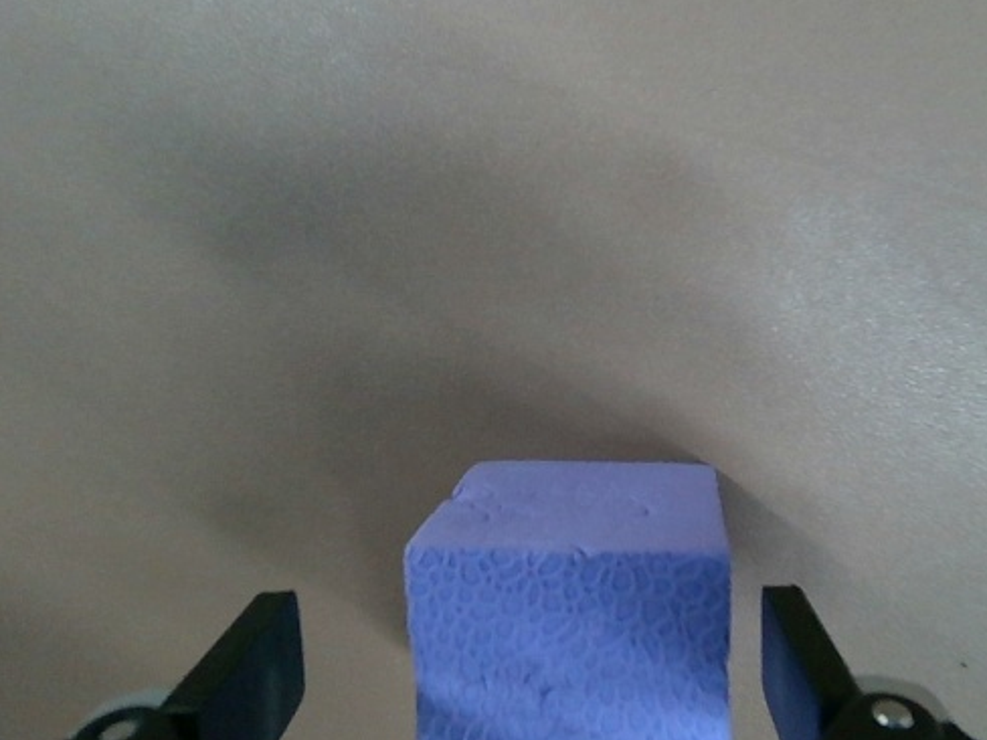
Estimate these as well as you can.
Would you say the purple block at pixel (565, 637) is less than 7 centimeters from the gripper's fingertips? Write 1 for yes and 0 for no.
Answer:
1
